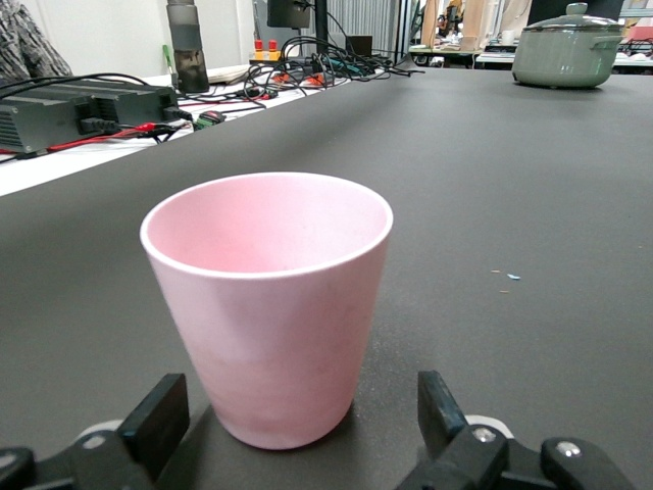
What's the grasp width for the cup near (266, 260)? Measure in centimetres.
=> Approximately 6.4 cm.
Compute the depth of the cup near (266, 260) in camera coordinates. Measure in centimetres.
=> Approximately 16.0 cm.
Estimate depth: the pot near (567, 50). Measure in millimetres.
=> Approximately 972 mm.
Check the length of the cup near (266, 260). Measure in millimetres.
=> Approximately 97 mm.
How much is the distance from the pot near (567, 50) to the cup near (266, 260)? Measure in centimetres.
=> Approximately 113.5 cm.
